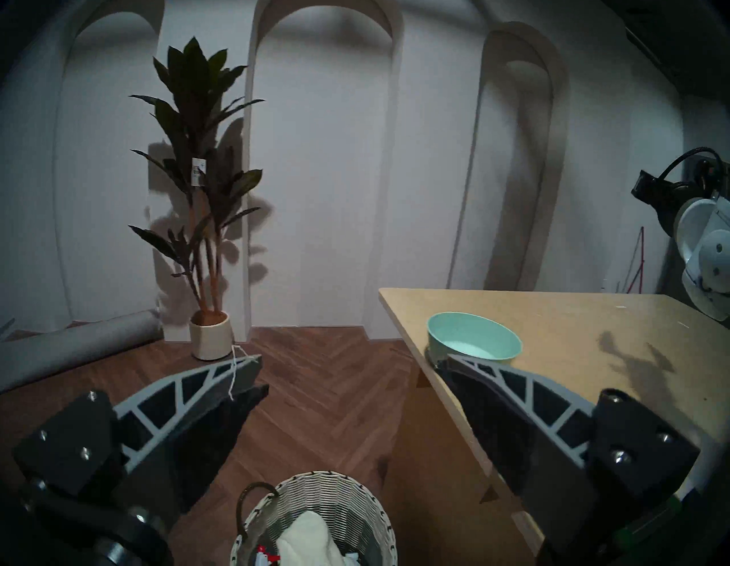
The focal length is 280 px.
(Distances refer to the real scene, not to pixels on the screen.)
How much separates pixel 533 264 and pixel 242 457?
2.24m

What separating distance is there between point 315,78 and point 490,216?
4.872 feet

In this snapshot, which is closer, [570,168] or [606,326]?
[606,326]

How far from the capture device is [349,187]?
1701mm

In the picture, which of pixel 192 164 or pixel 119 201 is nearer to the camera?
pixel 192 164

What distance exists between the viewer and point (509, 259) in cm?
213.1

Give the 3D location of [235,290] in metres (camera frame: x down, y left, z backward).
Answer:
(0.052, 0.713, -1.566)

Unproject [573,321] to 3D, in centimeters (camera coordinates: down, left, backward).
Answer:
(8.3, -44.0, -52.2)

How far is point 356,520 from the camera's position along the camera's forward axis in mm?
578

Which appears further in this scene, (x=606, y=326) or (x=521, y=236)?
(x=521, y=236)

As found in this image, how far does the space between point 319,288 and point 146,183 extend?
1221 mm

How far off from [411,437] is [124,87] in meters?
2.14

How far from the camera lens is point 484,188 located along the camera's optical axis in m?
1.90

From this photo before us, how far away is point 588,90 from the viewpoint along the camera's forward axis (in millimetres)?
1618

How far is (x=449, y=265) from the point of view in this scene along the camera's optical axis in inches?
71.30

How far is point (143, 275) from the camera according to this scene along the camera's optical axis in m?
1.58

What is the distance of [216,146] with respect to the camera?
4.273 feet
